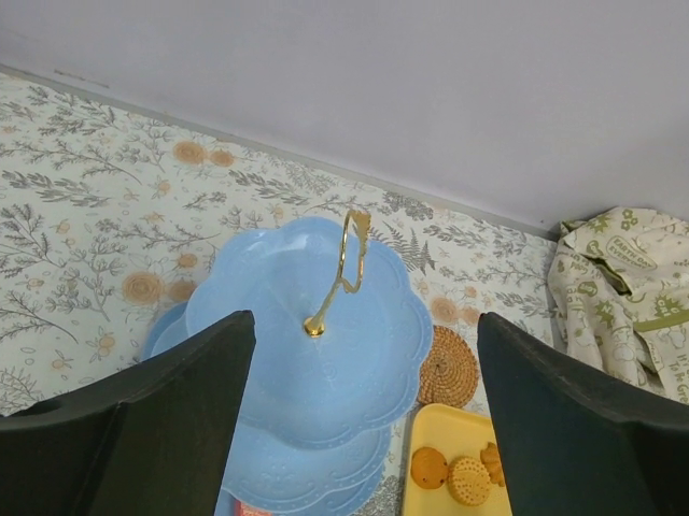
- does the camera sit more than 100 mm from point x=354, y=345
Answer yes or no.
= Yes.
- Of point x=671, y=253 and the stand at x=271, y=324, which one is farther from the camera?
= point x=671, y=253
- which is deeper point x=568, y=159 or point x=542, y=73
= point x=568, y=159
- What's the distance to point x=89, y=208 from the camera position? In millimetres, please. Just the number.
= 527
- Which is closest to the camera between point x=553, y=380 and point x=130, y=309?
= point x=553, y=380
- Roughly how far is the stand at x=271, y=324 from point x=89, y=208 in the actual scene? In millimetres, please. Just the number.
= 341
